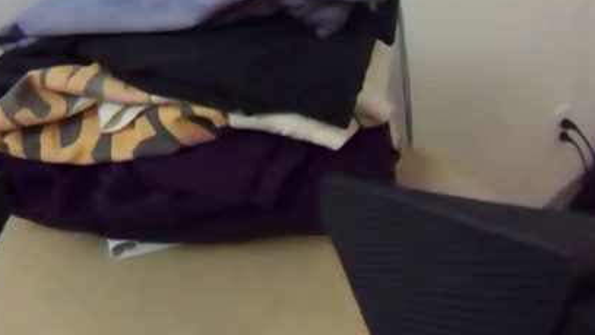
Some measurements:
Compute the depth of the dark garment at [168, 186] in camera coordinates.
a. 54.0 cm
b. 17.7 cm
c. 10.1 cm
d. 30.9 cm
d
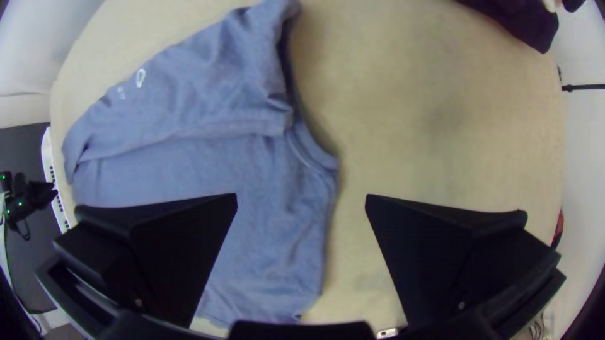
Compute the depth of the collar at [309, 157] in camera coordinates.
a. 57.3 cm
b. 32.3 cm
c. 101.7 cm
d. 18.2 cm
d
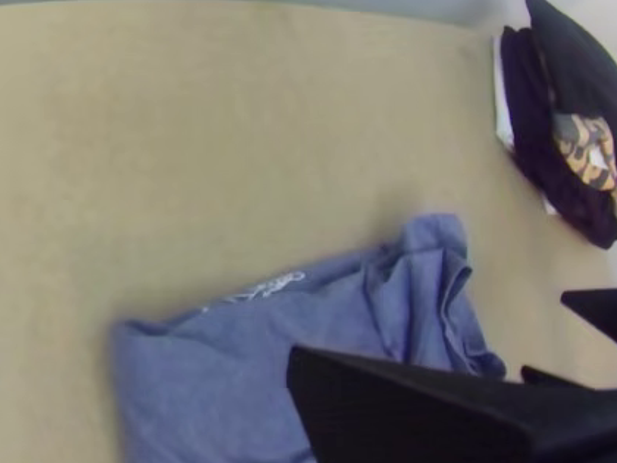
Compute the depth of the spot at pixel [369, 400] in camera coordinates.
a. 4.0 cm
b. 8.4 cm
b
